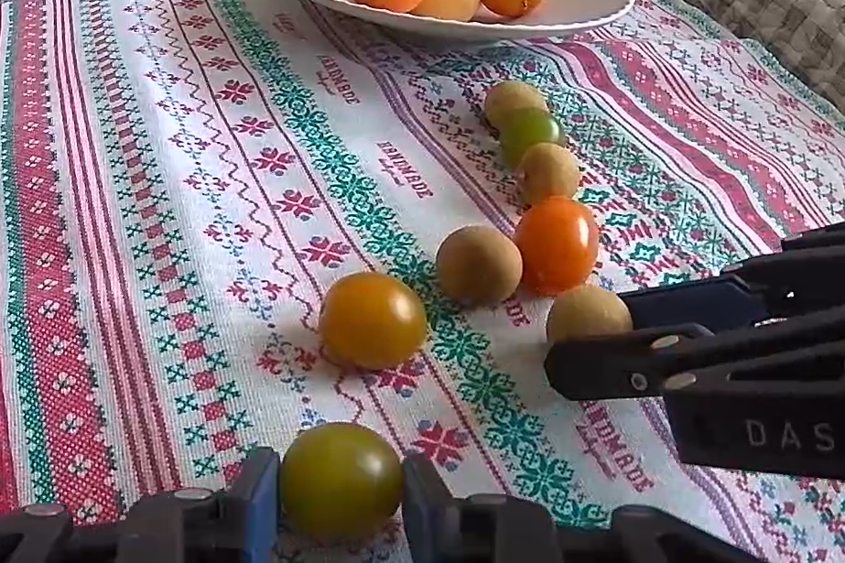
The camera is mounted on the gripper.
**Would turning the camera to the left make the orange tomato at x=555, y=239 drift toward the edge of the frame?**
yes

**Which thirds line would the patterned cloth at x=37, y=247 have to cross the centre of the frame to reach: left or right?**
right

